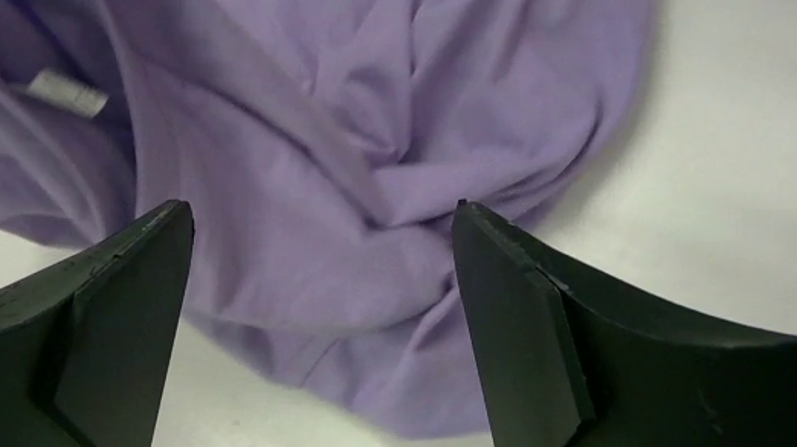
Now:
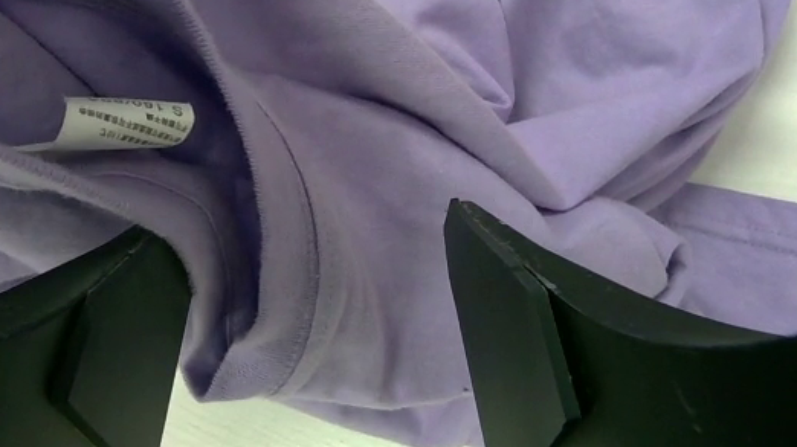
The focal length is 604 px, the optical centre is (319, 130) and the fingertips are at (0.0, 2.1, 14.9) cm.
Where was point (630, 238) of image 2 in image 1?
[419, 256]
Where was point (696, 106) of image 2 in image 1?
[507, 182]
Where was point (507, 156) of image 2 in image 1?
[349, 179]
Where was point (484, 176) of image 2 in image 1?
[328, 187]
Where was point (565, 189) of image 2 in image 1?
[397, 214]
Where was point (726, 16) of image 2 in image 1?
[569, 122]
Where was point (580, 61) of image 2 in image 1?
[466, 132]
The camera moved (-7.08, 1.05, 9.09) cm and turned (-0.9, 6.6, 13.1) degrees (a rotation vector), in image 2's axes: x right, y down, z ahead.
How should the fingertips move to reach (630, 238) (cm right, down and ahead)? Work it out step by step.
Match in image 1: (419, 256)
Lens distortion: small
Corrected for the turn = (419, 256) rotated by (0.9, -6.6, -13.1) degrees = (373, 227)
Shift in x = 373 − 630 = -257 px
Pixels from centre = 373 − 319 = 54 px
Depth = (focal length × move right − pixels from centre × move ahead) ÷ shift = (604 × (-7.08) − 54 × 9.09) ÷ (-257) = (-4276.32 − 490.86) ÷ (-257) = -4767.18 ÷ (-257) = 18.5 cm
Right of the camera = (x − centre x) × depth ÷ focal length = (630 − 319) × 18.5 ÷ 604 = 9.5 cm
Down from the camera = (y − centre y) × depth ÷ focal length = (238 − 130) × 18.5 ÷ 604 = 3.3 cm
Offset = (right, down, depth) − fingertips = (9.5, 3.3, 18.5) − (0.0, 2.1, 14.9) = (9.5, 1.2, 3.6) cm
If I closed now, would that point be between the fingertips? no
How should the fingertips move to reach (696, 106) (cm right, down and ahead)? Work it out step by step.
Match in image 1: (507, 182)
Lens distortion: small
Corrected for the turn = (507, 182) rotated by (0.9, -6.6, -13.1) degrees = (439, 136)
Shift in x = 439 − 696 = -257 px
Pixels from centre = 439 − 319 = 120 px
Depth = (focal length × move right − pixels from centre × move ahead) ÷ shift = (604 × (-7.08) − 120 × 9.09) ÷ (-257) = (-4276.32 − 1090.8) ÷ (-257) = -5367.12 ÷ (-257) = 20.9 cm
Right of the camera ≈ 13.2 cm
Down from the camera ≈ -0.9 cm
Offset = (right, down, depth) − fingertips = (13.2, -0.9, 20.9) − (0.0, 2.1, 14.9) = (13.2, -3.0, 6.0) cm
If I closed now, would that point be between the fingertips? no
